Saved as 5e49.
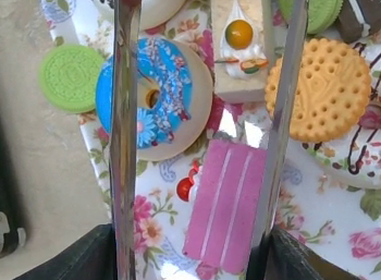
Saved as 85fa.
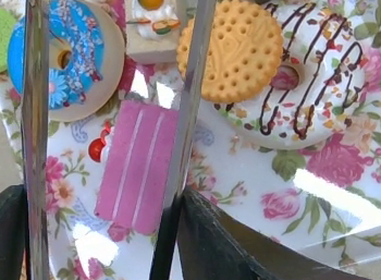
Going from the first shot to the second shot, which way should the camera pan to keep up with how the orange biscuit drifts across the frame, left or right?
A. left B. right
A
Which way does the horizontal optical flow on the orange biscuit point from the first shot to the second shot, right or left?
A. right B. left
B
